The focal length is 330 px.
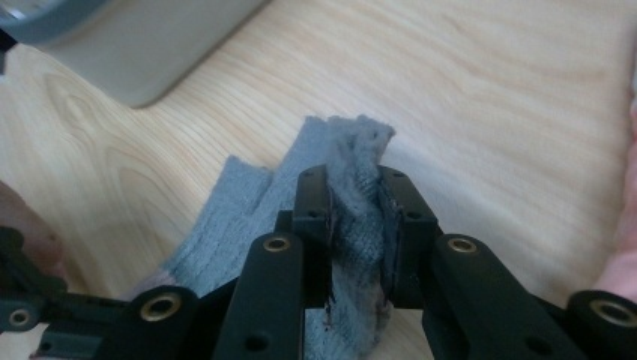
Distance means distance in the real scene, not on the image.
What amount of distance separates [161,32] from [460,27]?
201 mm

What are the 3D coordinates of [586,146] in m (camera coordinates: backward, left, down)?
(-0.157, -0.130, -0.016)

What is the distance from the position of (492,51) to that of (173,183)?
217 millimetres

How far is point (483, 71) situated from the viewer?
0.19 m

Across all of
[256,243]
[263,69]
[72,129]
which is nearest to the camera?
[256,243]

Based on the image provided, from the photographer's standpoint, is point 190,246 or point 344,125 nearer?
point 344,125

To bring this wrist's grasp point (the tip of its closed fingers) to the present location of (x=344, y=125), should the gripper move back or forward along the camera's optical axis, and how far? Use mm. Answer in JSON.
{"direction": "forward", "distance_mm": 23}

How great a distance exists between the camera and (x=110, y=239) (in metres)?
0.21

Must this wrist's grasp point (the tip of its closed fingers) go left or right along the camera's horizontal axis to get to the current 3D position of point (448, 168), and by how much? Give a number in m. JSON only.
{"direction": "right", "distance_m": 0.060}

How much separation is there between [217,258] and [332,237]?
0.10m

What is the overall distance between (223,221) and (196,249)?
0.02 metres

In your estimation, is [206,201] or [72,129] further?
[72,129]

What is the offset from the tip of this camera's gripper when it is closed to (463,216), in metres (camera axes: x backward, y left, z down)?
(-0.046, -0.062, 0.012)

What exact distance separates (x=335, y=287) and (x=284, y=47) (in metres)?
0.20

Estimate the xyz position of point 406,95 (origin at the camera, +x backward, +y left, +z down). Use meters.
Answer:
(-0.198, -0.054, -0.051)

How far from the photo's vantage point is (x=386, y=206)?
0.09 metres

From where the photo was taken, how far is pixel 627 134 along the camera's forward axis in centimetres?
15.5

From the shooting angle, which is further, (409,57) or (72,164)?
(72,164)

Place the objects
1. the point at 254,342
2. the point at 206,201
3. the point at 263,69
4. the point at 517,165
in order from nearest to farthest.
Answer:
the point at 254,342, the point at 517,165, the point at 206,201, the point at 263,69

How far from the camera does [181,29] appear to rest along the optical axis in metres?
0.23

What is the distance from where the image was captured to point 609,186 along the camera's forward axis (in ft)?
0.48

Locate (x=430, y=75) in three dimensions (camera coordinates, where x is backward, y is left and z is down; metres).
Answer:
(-0.200, -0.069, -0.064)

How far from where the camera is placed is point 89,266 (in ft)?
0.68

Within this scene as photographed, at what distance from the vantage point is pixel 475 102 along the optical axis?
18.3 centimetres

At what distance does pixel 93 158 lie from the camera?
0.25 m

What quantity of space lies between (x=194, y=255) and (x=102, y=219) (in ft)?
0.29

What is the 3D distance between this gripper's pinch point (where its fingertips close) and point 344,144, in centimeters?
2.3
